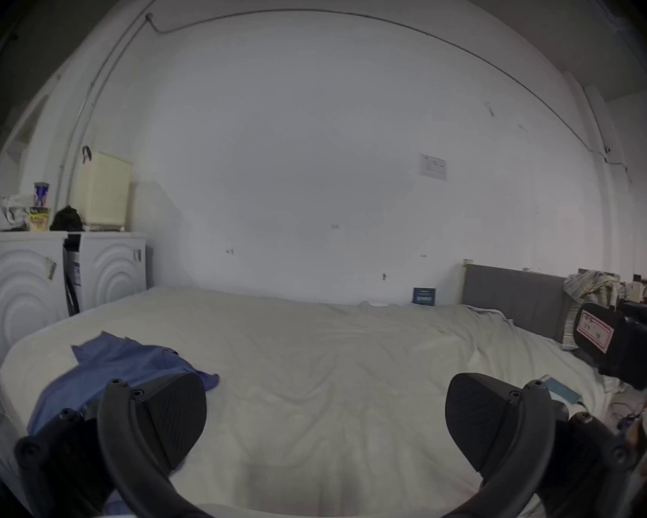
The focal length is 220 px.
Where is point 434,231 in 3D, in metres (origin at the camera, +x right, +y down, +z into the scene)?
(0.755, -0.191, 1.352)

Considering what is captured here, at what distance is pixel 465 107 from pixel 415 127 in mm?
656

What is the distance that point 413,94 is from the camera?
1.279 m

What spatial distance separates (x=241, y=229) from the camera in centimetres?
128.1

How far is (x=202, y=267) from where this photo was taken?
1.276 meters

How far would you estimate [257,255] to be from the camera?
1.293 m

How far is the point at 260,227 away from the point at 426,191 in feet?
3.662

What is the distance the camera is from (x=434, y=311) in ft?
3.759

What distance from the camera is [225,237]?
1277 mm

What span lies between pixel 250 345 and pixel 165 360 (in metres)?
0.265

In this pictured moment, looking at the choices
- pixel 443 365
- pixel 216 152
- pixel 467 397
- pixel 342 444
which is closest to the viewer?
pixel 467 397

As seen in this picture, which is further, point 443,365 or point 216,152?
point 216,152

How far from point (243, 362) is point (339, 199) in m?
1.072

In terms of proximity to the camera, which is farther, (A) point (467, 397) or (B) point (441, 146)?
(B) point (441, 146)

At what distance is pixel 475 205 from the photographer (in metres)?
1.356

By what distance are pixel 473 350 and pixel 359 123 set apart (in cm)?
143.5

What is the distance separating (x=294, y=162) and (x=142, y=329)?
1198mm

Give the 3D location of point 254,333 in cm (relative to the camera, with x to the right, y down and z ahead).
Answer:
(-23.9, 25.4, 69.4)

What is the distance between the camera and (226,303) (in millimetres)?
984

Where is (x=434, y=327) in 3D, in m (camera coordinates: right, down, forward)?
(0.491, 0.300, 0.847)

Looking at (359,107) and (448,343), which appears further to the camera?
(359,107)

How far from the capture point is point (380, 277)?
134.5 centimetres

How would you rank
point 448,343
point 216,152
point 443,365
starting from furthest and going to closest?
point 216,152 → point 448,343 → point 443,365
